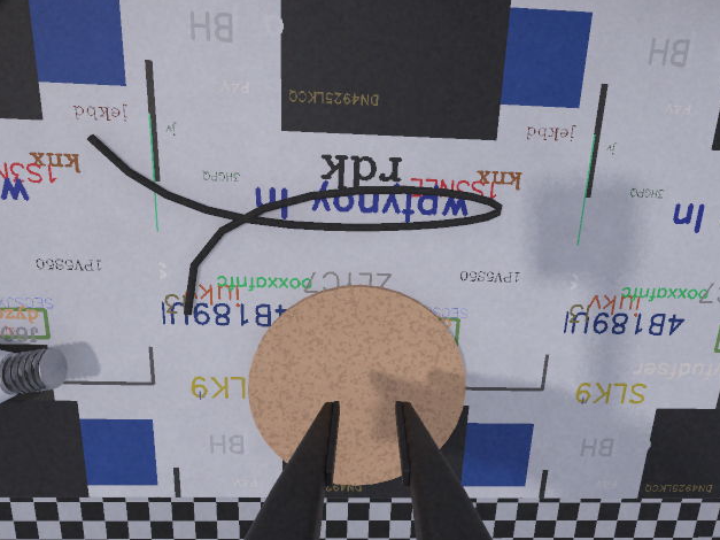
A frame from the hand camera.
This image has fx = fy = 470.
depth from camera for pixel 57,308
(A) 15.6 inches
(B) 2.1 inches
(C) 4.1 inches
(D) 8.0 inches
(D)
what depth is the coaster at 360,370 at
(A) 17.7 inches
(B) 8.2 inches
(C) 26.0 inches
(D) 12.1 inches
(B)
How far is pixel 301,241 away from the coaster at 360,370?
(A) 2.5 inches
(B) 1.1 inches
(A)
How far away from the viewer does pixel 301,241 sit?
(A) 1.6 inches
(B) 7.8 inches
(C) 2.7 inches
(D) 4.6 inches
(B)
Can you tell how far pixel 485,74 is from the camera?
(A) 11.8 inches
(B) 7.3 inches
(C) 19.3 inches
(B)
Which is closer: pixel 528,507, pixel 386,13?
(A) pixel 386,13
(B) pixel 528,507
(A)
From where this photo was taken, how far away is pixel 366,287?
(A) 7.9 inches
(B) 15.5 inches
(A)
